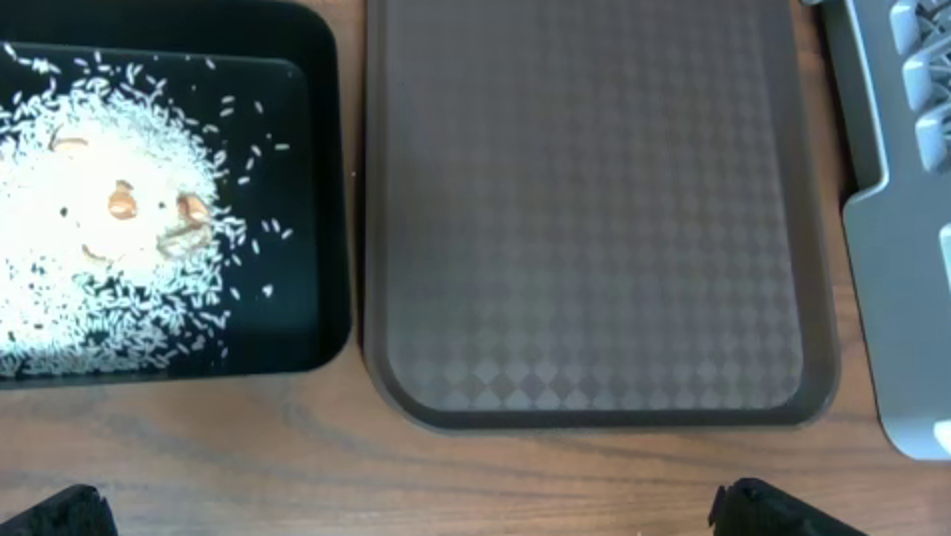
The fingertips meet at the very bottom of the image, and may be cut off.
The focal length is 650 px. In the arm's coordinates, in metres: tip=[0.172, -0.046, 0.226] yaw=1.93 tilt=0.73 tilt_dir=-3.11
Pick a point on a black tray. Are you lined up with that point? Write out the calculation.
Black tray: at (258, 47)
Going straight down, the gripper lands at: (273, 460)
Gap right in the image ≈ -0.021 m
Gap up in the image ≈ 0.215 m
Image right, in the arm's axes = (cos(yaw), sin(yaw)) = (cos(1.93), sin(1.93)) = (-0.352, 0.936)
Image up, in the arm's axes = (-sin(yaw), cos(yaw)) = (-0.936, -0.352)
Move = gap right * image right + gap up * image up = -0.021 * (-0.352, 0.936) + 0.215 * (-0.936, -0.352) = (-0.194, -0.095) m
Goal = tip + move = (0.172, -0.046) + (-0.194, -0.095) = (-0.022, -0.141) m
Length of the move = sqrt((-0.194)^2 + (-0.095)^2) = 0.216 m
Lined up (within 0.02 m)? 0.216 >= 0.02, so no
